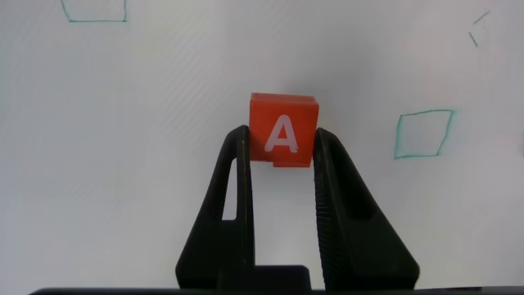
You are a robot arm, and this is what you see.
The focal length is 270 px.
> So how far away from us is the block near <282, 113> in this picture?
approximately 11.4 centimeters
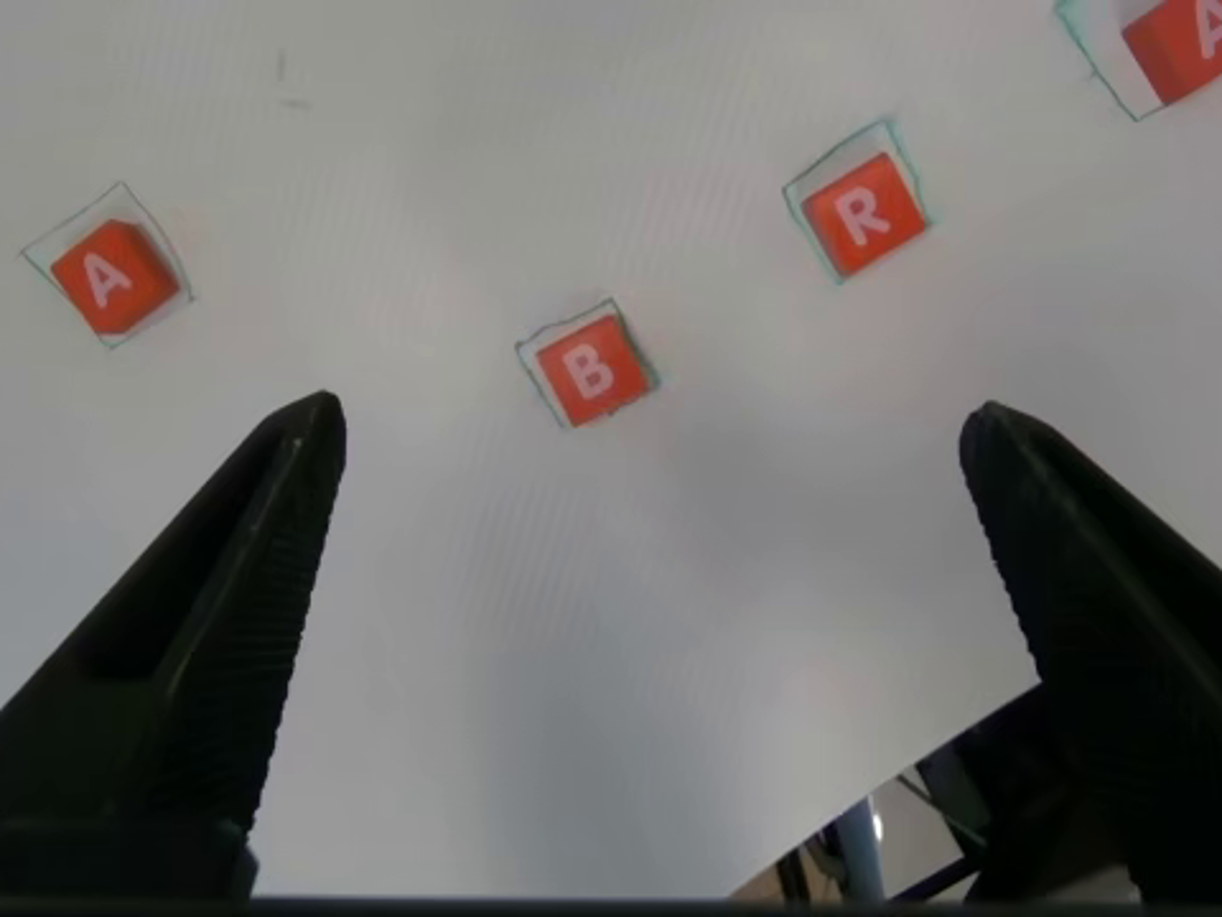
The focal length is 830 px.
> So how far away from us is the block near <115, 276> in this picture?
approximately 29.0 centimeters
